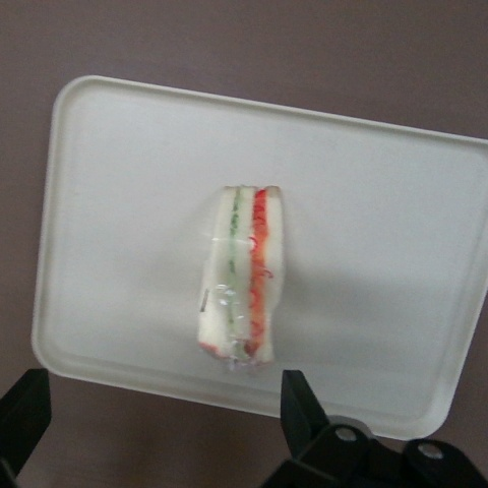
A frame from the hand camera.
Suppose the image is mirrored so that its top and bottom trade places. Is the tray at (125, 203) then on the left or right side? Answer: Left.
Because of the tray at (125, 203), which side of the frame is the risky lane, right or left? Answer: Left.
